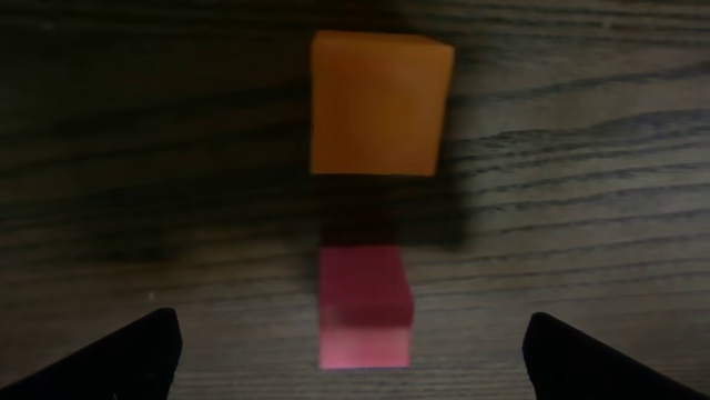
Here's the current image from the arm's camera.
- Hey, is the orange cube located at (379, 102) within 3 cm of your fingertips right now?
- Nope
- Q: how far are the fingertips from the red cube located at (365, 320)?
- 0.8 cm
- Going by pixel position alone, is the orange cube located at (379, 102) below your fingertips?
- Nope
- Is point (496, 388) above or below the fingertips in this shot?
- Below
